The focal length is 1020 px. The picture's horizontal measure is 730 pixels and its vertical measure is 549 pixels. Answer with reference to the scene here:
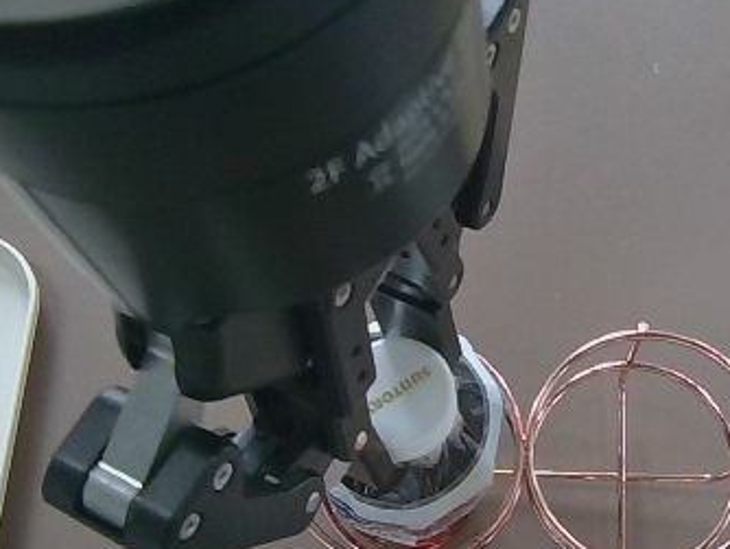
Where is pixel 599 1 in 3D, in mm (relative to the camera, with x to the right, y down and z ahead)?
(122, -142, 532)

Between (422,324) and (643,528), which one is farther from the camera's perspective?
(643,528)

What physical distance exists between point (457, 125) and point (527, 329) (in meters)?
0.344

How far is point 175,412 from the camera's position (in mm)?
195

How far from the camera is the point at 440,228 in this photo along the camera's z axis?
0.262m

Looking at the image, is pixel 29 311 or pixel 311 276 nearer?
pixel 311 276

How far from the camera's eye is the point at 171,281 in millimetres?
151

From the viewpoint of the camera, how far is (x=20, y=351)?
0.496 m

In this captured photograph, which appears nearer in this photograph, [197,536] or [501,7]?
[197,536]

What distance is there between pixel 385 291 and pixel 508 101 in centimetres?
6.5

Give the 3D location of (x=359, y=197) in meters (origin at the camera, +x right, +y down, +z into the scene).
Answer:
(-0.001, -0.011, 0.144)

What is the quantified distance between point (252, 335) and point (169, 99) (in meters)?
0.066

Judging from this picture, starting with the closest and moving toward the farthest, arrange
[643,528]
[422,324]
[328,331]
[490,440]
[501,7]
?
[328,331] → [501,7] → [422,324] → [490,440] → [643,528]

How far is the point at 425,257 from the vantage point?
269 mm

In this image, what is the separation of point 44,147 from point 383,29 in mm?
42

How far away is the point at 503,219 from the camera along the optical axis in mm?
502

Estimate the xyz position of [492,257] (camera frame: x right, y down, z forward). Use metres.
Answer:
(0.063, -0.009, 0.497)

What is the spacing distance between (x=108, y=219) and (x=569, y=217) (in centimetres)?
38.7

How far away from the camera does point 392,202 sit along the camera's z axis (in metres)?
0.149

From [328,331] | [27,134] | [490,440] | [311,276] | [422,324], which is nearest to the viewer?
[27,134]

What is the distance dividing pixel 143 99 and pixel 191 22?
13 millimetres

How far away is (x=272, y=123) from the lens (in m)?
0.125

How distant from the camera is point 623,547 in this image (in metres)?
0.449
